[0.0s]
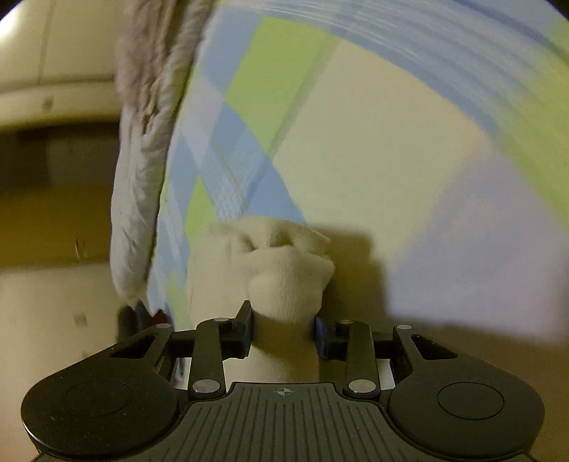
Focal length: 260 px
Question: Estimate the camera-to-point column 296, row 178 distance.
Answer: 234 mm

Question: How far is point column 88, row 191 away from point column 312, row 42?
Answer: 2565 mm

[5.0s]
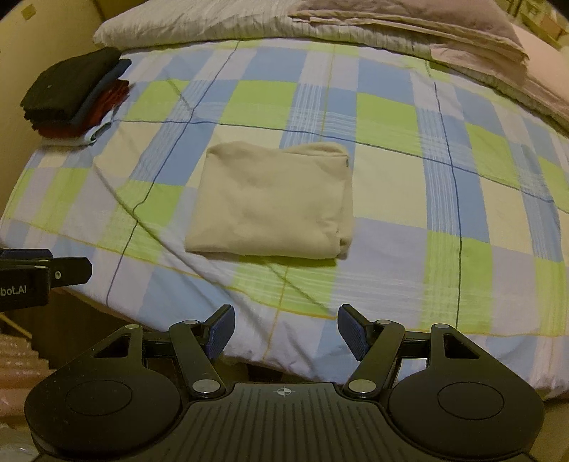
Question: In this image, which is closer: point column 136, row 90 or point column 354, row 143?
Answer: Point column 354, row 143

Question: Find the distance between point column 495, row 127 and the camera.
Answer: 495 mm

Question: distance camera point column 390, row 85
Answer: 544 mm

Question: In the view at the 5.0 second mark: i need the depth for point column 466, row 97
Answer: 529 mm

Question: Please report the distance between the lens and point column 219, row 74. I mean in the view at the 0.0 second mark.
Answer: 364 mm

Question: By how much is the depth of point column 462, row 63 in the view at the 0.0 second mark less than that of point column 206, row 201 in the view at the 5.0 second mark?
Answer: 305 mm

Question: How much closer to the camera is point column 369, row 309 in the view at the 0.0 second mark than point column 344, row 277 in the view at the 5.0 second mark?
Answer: 210 mm

